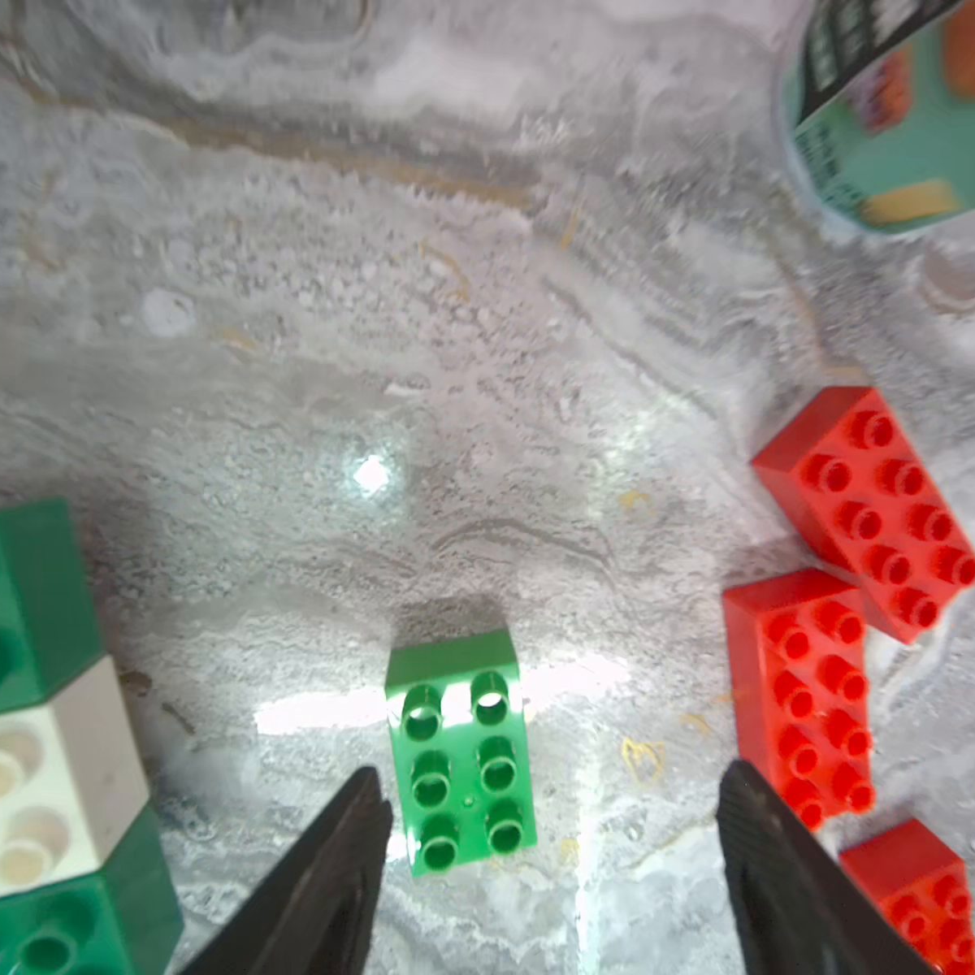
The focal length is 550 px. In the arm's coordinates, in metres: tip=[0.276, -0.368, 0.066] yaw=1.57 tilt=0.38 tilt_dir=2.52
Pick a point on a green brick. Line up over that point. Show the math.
Green brick: pixel (456, 695)
Going straight down, the gripper lands at: (520, 675)
Error right in the picture ≈ -0.016 m
Error up in the picture ≈ -0.003 m
Picture right, in the arm's axes = (cos(yaw), sin(yaw)) = (cos(1.57), sin(1.57)) = (0.001, 1.000)
Picture up, in the arm's axes = (-sin(yaw), cos(yaw)) = (-1.000, 0.001)
Move = error right × picture right + error up × picture up = -0.016 × (0.001, 1.000) + (-0.003) × (-1.000, 0.001) = (0.003, -0.016) m
Goal = tip + move = (0.276, -0.368) + (0.003, -0.016) = (0.279, -0.384) m
Distance to move = √(0.003² + (-0.016)²) = 0.016 m
Lined up to begin with (within 0.02 m)? 0.016 < 0.02, so yes
